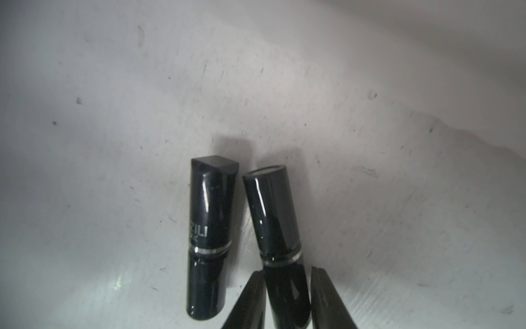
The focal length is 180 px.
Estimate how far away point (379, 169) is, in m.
0.089
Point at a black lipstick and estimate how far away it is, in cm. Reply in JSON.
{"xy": [214, 170], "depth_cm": 7.9}
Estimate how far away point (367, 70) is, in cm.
8.1
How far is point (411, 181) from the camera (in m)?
0.088
